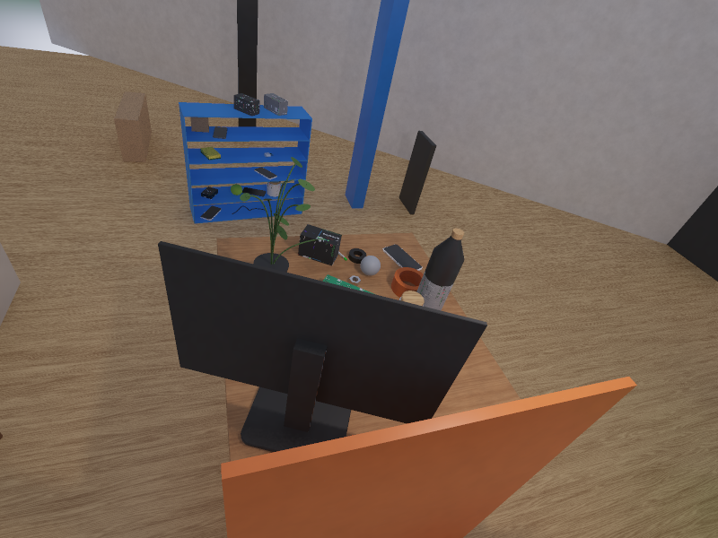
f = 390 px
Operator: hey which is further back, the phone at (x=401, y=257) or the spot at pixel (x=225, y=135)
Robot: the spot at pixel (x=225, y=135)
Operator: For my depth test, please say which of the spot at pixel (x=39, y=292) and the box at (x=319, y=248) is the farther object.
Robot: the spot at pixel (x=39, y=292)
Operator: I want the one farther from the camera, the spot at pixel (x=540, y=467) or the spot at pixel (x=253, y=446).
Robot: the spot at pixel (x=540, y=467)
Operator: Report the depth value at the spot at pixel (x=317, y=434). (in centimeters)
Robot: around 84 centimetres
